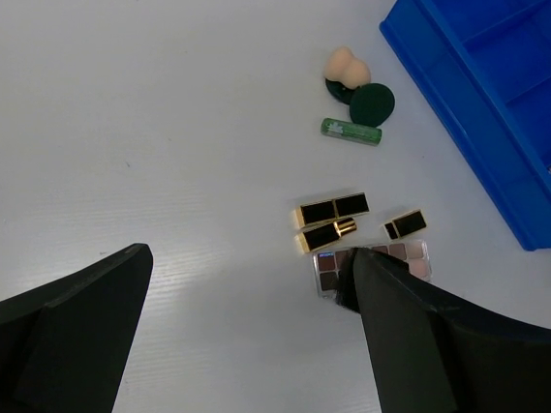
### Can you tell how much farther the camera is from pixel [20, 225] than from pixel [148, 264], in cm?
Roughly 22.4 centimeters.

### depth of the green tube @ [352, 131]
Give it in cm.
Roughly 43.4 centimeters.

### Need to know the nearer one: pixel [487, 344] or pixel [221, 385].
Pixel [487, 344].

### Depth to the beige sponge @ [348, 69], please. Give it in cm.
Roughly 42.6 centimeters.

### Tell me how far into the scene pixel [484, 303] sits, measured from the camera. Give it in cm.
Roughly 43.7 centimeters.

